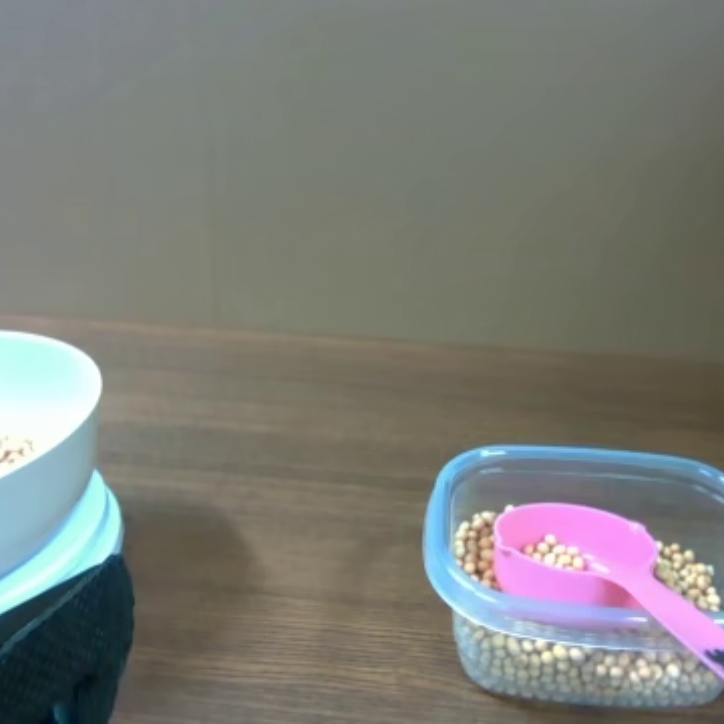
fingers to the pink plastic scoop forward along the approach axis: 7.1 inches
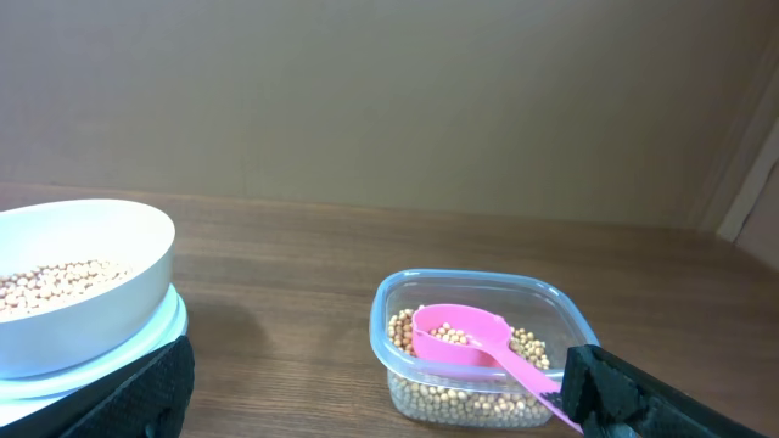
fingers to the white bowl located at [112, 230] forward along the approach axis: 9.6 inches
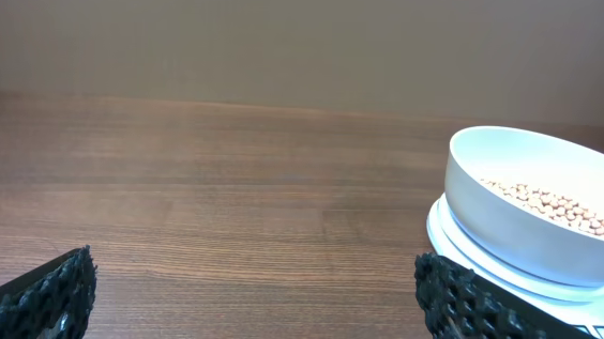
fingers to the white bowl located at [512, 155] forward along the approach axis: 9.8 inches
